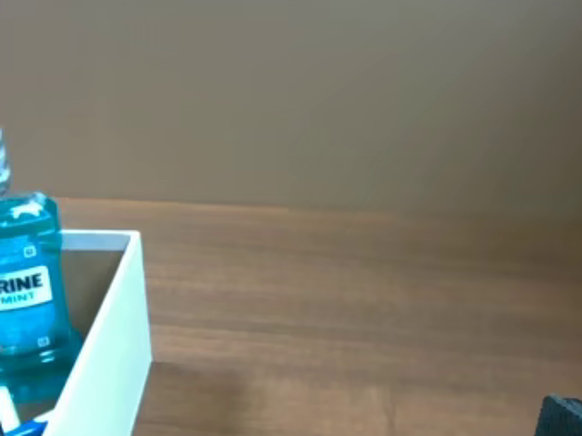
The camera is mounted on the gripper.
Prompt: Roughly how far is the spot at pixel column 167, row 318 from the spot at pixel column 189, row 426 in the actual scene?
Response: About 0.115 meters apart.

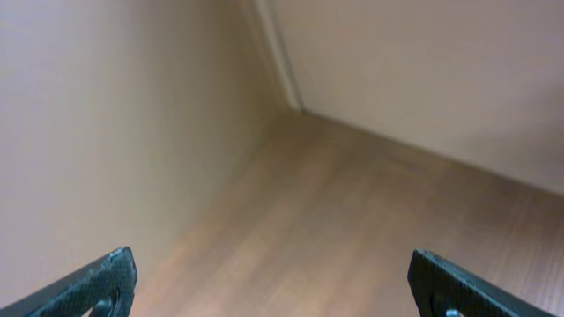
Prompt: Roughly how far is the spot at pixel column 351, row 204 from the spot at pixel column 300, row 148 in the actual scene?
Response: About 0.188 meters apart.

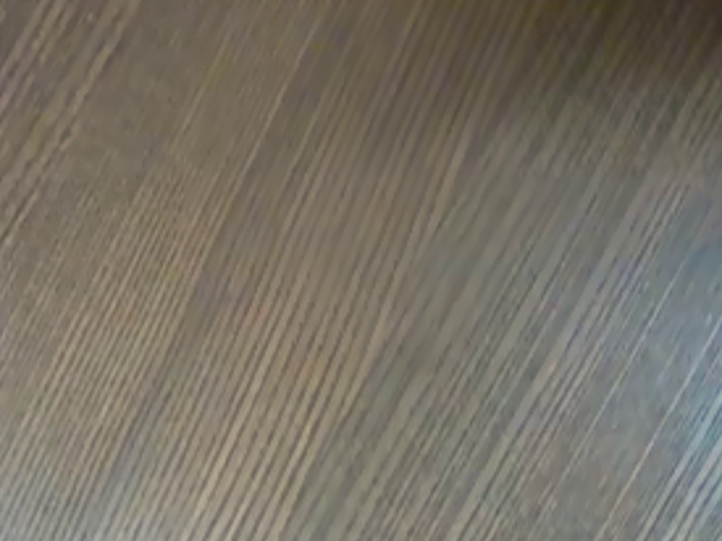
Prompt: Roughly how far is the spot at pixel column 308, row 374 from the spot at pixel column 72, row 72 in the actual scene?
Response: About 0.108 meters apart.

